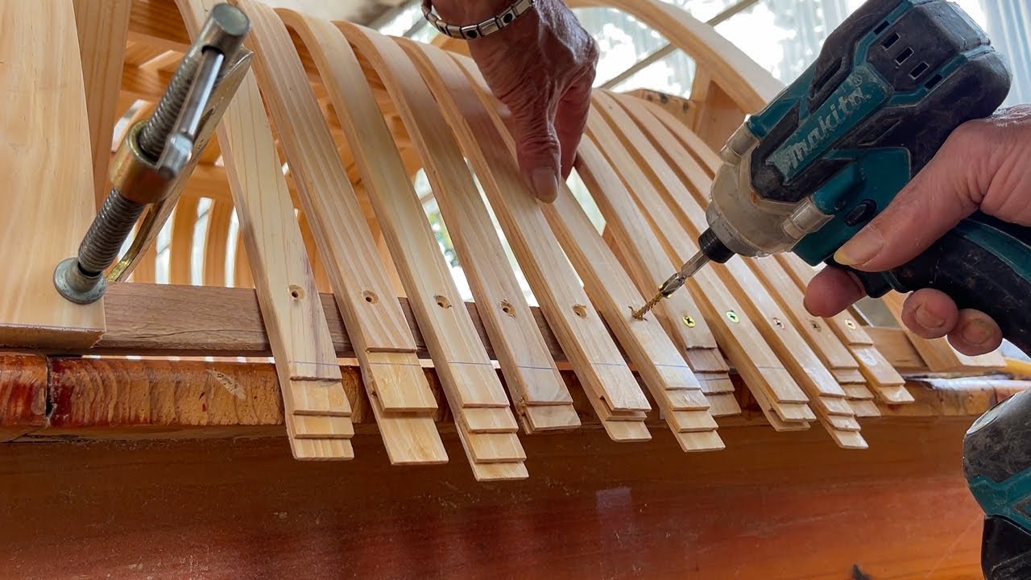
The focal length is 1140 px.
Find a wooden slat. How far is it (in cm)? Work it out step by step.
Position in the image: (422, 260)
Edge pixels: (323, 22), (505, 477)
Span in pixels = √((505 - 323)² + (477 - 22)²) = 490 px
True span ≈ 23.9 cm
Distance from the camera = focal length · true span / span in pixels = 1140 · 23.9 / 490 = 55.6 cm
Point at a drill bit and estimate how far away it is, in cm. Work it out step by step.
Position in the image: (673, 283)
Edge pixels: (634, 316), (705, 255)
Span in pixels = √((705 - 634)² + (316 - 255)²) = 94 px
True span ≈ 5.1 cm
Distance from the camera = focal length · true span / span in pixels = 1140 · 5.1 / 94 = 61.9 cm
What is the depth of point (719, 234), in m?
0.603
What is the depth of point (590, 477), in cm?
62.0
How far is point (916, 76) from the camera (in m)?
0.524
